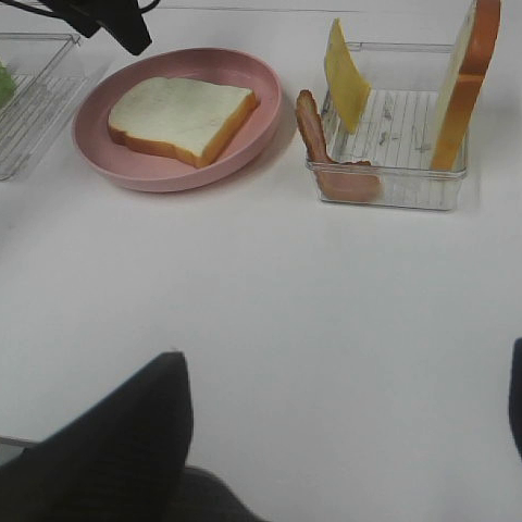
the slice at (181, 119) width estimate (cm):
12.7
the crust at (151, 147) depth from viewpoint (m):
0.520
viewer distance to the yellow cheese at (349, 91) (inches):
21.3
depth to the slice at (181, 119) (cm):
53.0
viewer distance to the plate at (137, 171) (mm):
516
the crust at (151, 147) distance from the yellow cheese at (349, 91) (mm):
199
